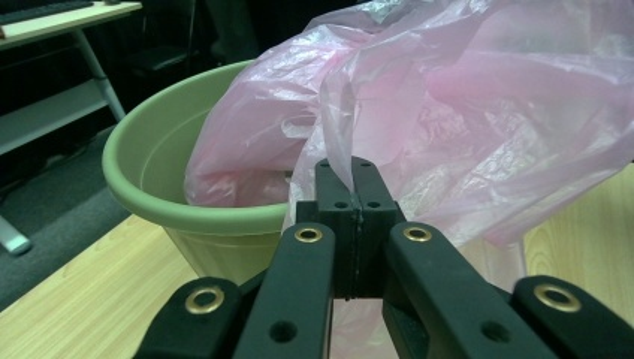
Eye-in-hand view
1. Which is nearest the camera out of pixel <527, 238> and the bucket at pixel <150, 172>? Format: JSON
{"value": "bucket at pixel <150, 172>"}
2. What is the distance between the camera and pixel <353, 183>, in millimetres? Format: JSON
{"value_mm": 98}
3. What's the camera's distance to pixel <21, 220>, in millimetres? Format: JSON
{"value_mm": 1475}
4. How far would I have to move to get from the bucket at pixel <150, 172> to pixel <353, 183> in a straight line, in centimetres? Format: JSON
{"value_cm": 19.1}
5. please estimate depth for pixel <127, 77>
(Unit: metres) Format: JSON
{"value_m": 1.996}
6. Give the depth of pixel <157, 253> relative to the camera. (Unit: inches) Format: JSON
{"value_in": 15.3}
